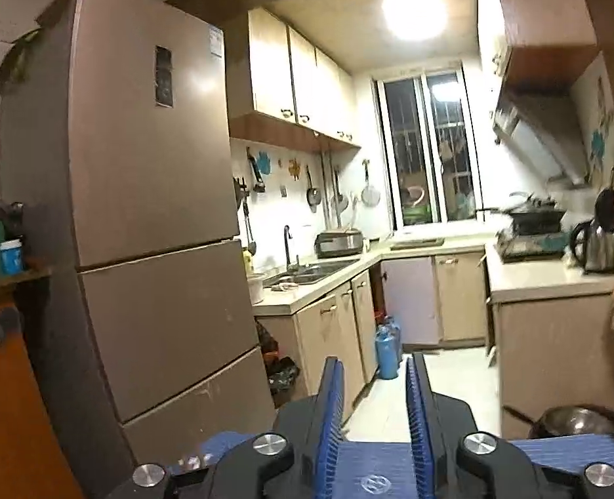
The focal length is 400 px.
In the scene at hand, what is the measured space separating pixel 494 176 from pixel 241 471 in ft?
11.017

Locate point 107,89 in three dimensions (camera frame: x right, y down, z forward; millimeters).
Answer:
(-482, -371, 817)

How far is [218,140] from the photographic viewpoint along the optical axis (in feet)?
3.876

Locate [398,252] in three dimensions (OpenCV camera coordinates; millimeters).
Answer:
(669, 19, 2915)

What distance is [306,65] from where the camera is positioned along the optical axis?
2.395m

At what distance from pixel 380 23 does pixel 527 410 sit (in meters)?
2.384

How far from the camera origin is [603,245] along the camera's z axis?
121.2 centimetres

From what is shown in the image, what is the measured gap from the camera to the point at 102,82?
80.3 cm

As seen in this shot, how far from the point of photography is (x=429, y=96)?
3189 mm

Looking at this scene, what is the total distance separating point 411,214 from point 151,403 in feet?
9.523

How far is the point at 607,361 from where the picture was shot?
3.762ft

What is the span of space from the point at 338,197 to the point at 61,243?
2.819 m

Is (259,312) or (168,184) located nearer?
(168,184)

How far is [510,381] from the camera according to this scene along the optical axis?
132.2 centimetres

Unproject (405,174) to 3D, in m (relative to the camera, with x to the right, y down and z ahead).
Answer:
(0.833, -0.649, 3.372)

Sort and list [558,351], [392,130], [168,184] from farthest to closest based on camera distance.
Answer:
1. [392,130]
2. [558,351]
3. [168,184]

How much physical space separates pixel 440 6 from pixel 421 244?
1.727m

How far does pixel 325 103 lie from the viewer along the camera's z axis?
2.644 meters

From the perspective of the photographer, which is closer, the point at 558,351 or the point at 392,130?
the point at 558,351

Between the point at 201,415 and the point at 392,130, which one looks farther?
the point at 392,130

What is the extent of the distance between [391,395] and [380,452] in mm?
1813

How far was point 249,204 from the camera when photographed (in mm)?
2465

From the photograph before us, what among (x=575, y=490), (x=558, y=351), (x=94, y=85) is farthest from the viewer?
(x=558, y=351)
